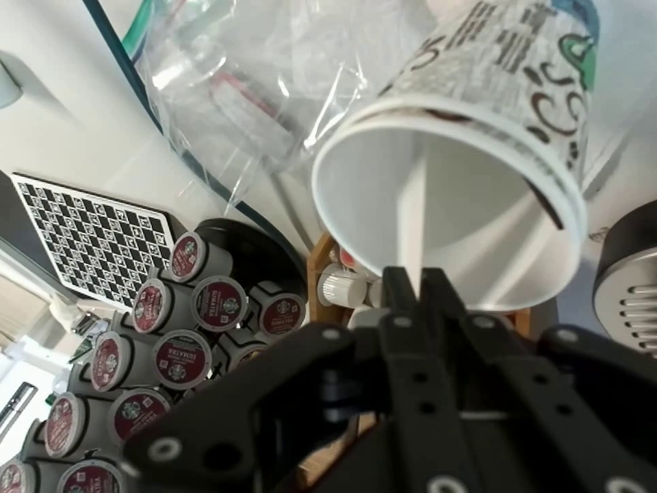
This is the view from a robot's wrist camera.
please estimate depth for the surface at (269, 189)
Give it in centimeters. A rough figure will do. approximately 44 cm
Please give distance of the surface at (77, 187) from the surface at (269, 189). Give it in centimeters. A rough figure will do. approximately 34 cm
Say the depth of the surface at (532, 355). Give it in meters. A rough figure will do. approximately 0.11 m
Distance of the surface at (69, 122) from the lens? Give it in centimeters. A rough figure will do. approximately 51 cm
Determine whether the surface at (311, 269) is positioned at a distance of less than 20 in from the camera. yes
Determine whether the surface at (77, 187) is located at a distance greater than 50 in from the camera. no
